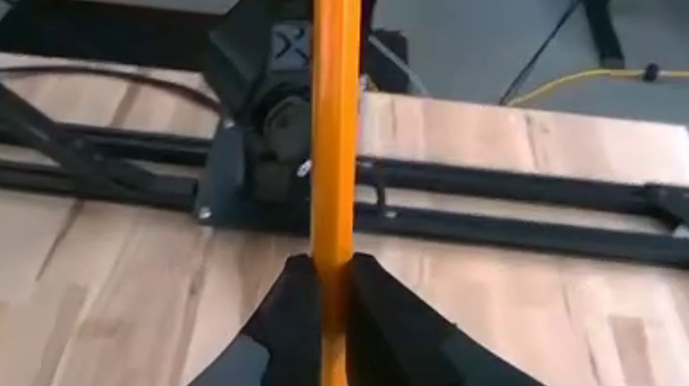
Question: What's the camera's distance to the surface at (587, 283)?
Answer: Looks like 0.490 m.

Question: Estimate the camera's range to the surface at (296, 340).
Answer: Close to 0.072 m.

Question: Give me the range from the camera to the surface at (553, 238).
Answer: Estimated at 0.505 m.

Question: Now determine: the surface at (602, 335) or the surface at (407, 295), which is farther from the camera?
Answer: The surface at (602, 335), it's more distant.

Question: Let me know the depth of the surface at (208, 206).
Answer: 0.463 m.

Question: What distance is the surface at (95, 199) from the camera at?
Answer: 0.483 m from the camera.

